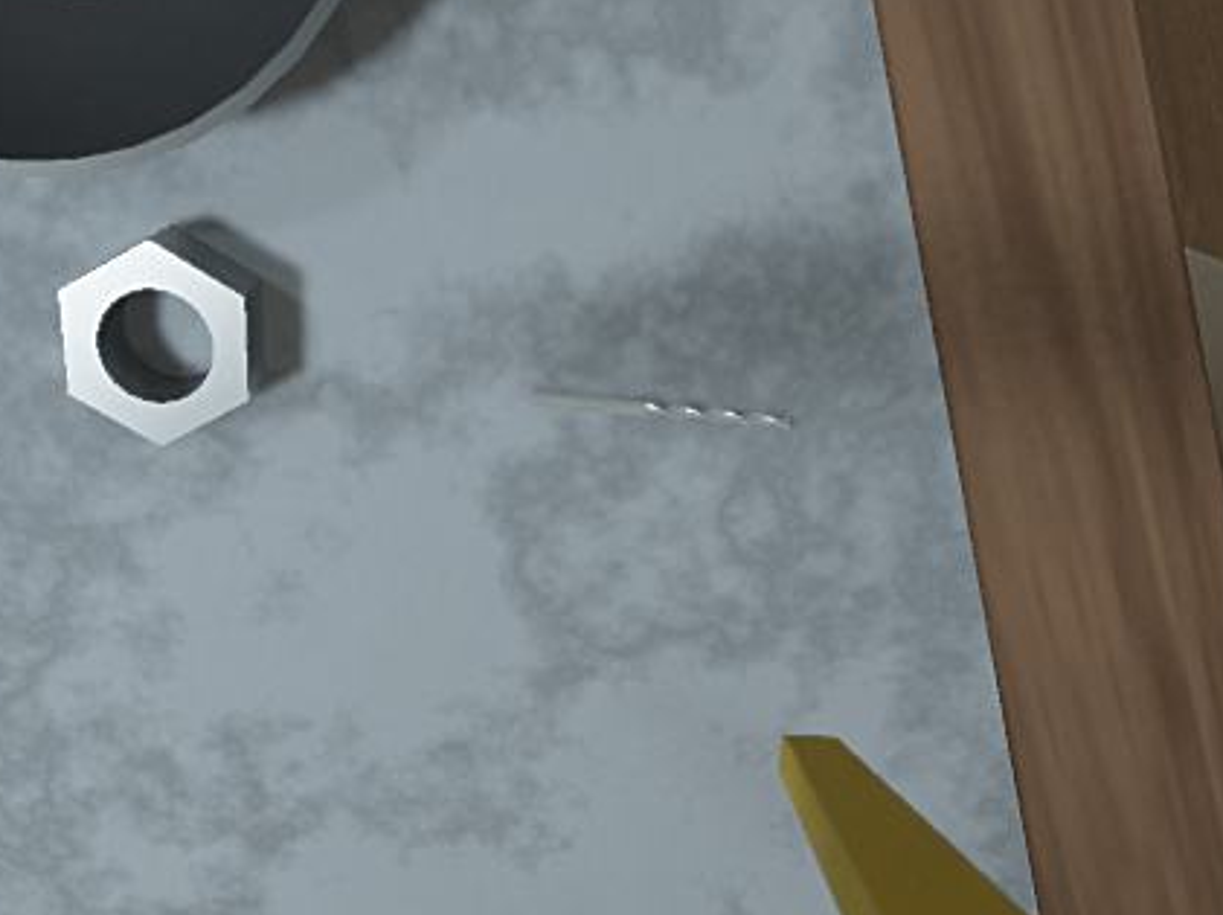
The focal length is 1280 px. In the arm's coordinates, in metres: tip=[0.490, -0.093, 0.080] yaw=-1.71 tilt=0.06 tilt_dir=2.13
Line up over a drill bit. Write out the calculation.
Drill bit: at (649, 408)
Spot straight below the gripper: (429, 395)
Offset right in the picture ≈ 0.050 m
Offset up in the picture ≈ -0.001 m
Picture right, in the arm's axes = (cos(yaw), sin(yaw)) = (cos(-1.71), sin(-1.71)) = (-0.139, -0.990)
Picture up, in the arm's axes = (-sin(yaw), cos(yaw)) = (0.990, -0.139)
Move = offset right × picture right + offset up × picture up = 0.050 × (-0.139, -0.990) + (-0.001) × (0.990, -0.139) = (-0.008, -0.049) m
Target = tip + move = (0.490, -0.093) + (-0.008, -0.049) = (0.482, -0.142) m
Length of the move = √((-0.008)² + (-0.049)²) = 0.050 m
Lined up before moving (within 0.02 m)? 0.050 ≥ 0.02, so no
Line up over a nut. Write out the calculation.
Nut: at (126, 373)
Spot straight below the gripper: (429, 395)
Offset right in the picture ≈ -0.066 m
Offset up in the picture ≈ 0.008 m
Picture right, in the arm's axes = (cos(yaw), sin(yaw)) = (cos(-1.71), sin(-1.71)) = (-0.139, -0.990)
Picture up, in the arm's axes = (-sin(yaw), cos(yaw)) = (0.990, -0.139)
Move = offset right × picture right + offset up × picture up = -0.066 × (-0.139, -0.990) + 0.008 × (0.990, -0.139) = (0.017, 0.064) m
Target = tip + move = (0.490, -0.093) + (0.017, 0.064) = (0.507, -0.029) m
Length of the move = √(0.017² + 0.064²) = 0.066 m
Lined up before moving (within 0.02 m)? 0.066 ≥ 0.02, so no
